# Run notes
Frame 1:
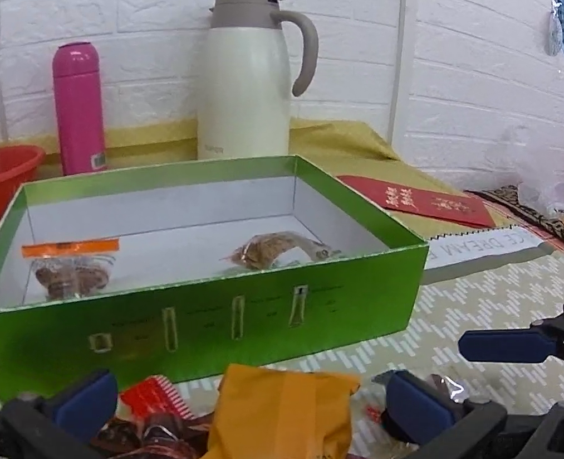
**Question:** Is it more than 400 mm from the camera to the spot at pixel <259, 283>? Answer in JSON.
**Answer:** {"answer": false}

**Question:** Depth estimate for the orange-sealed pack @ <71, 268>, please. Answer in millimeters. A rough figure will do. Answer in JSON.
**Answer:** {"answer_mm": 242}

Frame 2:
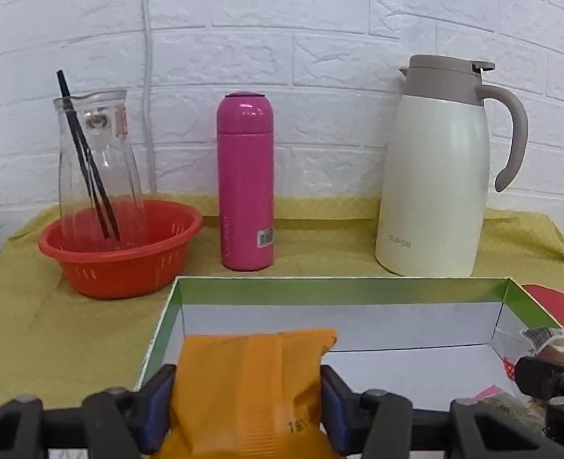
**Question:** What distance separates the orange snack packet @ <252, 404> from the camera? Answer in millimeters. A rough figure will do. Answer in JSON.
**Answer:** {"answer_mm": 112}

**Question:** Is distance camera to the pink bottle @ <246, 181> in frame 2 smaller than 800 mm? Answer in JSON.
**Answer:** {"answer": true}

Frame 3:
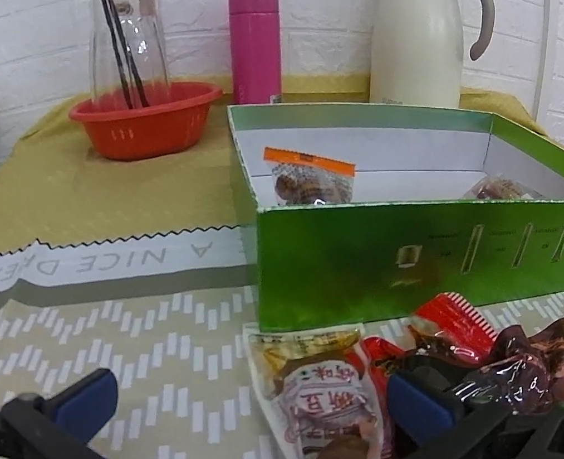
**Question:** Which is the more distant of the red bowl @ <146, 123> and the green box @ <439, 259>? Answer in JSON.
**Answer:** {"answer": "red bowl"}

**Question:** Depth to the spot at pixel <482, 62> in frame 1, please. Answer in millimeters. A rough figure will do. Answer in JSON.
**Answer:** {"answer_mm": 783}

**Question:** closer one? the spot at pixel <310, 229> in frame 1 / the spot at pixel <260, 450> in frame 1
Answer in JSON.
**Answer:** {"answer": "spot at pixel <260, 450> in frame 1"}

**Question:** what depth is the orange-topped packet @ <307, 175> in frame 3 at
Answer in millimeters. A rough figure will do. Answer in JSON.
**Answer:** {"answer_mm": 247}

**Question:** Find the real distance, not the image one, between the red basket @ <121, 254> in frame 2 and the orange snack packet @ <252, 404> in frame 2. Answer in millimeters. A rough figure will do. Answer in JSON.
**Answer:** {"answer_mm": 281}

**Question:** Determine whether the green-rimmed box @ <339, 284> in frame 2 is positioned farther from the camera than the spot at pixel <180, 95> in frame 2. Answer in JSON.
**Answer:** {"answer": false}

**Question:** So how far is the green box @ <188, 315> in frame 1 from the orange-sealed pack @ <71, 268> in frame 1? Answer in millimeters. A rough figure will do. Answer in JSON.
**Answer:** {"answer_mm": 96}

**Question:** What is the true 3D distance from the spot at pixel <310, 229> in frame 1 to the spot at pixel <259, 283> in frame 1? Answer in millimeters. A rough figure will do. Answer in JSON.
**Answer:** {"answer_mm": 211}

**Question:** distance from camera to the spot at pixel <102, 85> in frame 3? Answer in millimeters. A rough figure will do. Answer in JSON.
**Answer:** {"answer_mm": 421}

